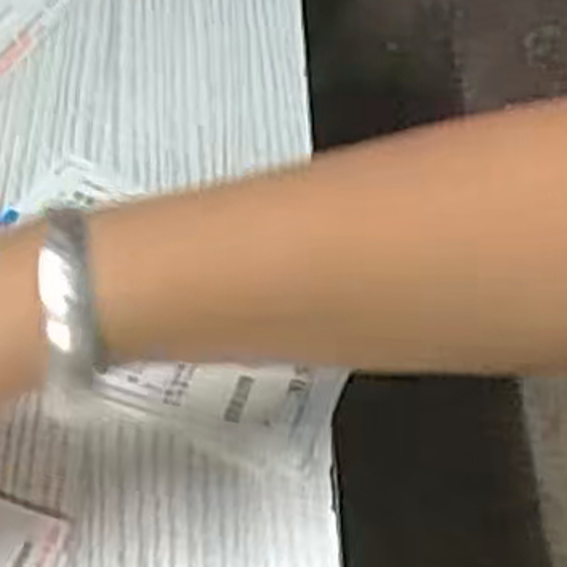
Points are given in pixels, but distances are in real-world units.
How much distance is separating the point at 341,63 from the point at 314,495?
1.104m

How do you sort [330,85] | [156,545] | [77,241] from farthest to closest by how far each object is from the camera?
[330,85]
[156,545]
[77,241]

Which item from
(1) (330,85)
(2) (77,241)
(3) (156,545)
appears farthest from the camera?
(1) (330,85)

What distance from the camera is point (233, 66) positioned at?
1.643ft

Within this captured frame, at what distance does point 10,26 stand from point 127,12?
5.4 cm

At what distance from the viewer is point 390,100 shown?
1458mm

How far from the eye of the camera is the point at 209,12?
52.1 cm

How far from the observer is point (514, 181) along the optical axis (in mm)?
309

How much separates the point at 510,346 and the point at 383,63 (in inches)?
45.66

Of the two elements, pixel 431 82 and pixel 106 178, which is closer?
pixel 106 178

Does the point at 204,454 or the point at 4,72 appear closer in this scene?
the point at 204,454

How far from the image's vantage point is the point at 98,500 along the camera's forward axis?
37.4 cm

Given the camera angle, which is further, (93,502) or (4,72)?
(4,72)

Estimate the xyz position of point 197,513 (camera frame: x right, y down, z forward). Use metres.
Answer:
(-0.029, 0.076, 0.378)

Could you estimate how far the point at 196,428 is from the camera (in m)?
0.390

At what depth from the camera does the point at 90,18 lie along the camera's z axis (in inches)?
20.24

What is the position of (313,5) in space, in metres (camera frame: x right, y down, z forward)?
(0.037, -0.344, 1.385)

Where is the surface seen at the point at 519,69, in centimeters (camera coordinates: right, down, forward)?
(31.3, -28.4, 150.7)

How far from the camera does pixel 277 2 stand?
20.96 inches

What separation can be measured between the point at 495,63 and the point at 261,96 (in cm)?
107.2

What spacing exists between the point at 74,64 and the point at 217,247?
227 millimetres

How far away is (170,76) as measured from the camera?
495mm

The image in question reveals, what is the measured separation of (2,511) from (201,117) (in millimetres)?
194
